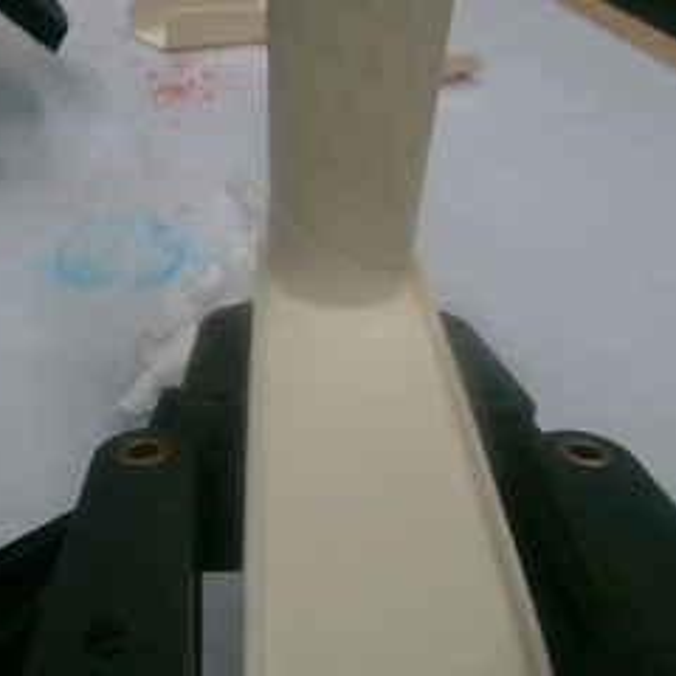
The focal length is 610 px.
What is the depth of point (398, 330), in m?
0.090
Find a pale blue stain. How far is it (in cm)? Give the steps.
Position in the image: (122, 252)
Edge pixels: (57, 252), (184, 252)
Size in pixels = 184 - 57 = 127 px
Physical size ~ 4.9 cm
Depth = focal length * physical size / size in pixels = 610 * 4.9 / 127 = 23.5 cm
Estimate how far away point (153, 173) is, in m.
0.275
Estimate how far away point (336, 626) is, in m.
0.061
